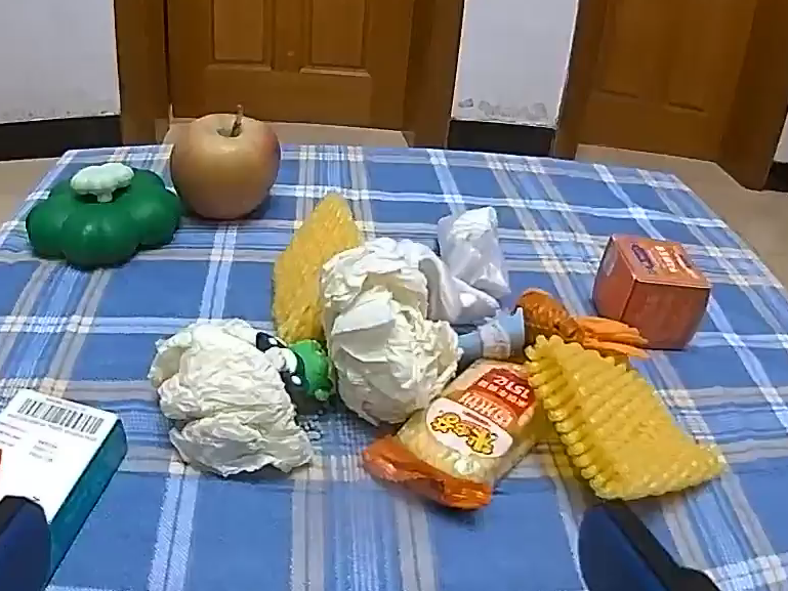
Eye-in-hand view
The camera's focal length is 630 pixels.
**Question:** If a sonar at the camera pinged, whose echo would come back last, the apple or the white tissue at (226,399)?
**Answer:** the apple

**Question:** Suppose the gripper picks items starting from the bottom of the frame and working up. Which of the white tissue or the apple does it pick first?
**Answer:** the white tissue

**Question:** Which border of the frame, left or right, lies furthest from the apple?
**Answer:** right

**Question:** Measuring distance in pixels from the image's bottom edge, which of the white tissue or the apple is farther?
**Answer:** the apple

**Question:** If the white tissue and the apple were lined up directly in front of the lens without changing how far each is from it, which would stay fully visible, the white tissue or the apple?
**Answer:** the white tissue

